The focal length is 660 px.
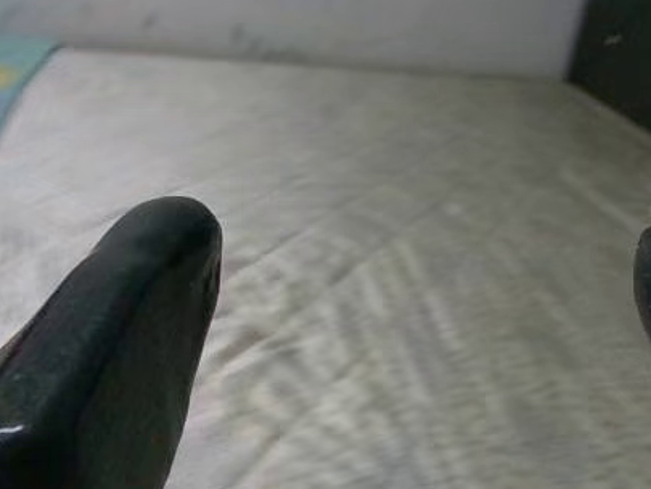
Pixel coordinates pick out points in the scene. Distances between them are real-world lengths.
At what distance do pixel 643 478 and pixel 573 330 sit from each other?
0.199 meters

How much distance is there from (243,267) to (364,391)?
0.728 ft

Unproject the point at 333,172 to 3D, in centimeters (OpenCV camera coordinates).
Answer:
(1.3, -10.8, 98.2)

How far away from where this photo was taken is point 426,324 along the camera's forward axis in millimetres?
704

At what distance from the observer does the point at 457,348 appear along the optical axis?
0.676 m

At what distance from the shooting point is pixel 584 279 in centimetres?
82.0

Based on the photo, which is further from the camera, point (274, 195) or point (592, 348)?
point (274, 195)

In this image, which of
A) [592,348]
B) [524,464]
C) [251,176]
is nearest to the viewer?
[524,464]

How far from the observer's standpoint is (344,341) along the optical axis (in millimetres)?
665

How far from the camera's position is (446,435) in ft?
1.887

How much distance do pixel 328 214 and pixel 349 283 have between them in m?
0.154

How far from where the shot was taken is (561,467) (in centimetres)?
55.6

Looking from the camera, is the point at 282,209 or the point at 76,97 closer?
the point at 282,209

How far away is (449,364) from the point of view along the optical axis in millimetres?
653

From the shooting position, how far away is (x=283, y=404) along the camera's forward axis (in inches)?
23.12

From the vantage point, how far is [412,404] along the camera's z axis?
1.972 feet

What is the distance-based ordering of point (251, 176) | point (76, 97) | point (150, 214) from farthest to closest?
point (76, 97)
point (251, 176)
point (150, 214)

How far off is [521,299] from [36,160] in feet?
2.165

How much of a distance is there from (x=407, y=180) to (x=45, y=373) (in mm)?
948

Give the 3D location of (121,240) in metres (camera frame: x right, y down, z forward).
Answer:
(-0.025, -0.001, 0.085)

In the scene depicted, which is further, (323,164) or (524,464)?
(323,164)

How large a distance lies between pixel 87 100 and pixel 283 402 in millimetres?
722

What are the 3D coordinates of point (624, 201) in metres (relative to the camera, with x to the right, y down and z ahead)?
(0.492, -0.069, 1.035)
